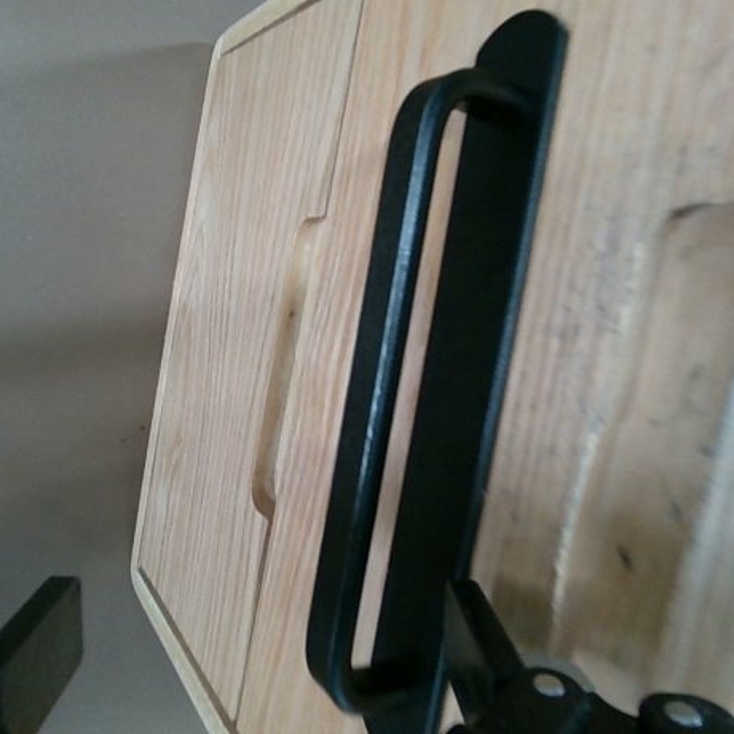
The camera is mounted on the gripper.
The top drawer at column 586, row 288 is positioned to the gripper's right.
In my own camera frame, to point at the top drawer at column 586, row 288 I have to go up.
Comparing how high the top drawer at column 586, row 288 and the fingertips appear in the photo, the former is higher.
